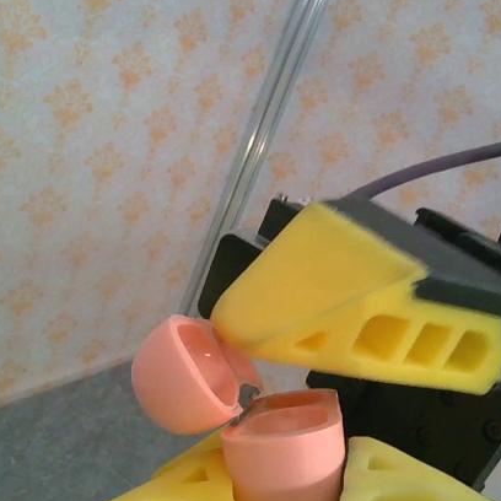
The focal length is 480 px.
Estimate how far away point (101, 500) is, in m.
0.583
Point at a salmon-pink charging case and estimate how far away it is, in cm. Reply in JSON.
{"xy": [188, 376], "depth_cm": 7.7}
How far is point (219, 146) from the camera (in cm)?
76.6
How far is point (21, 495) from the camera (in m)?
0.547
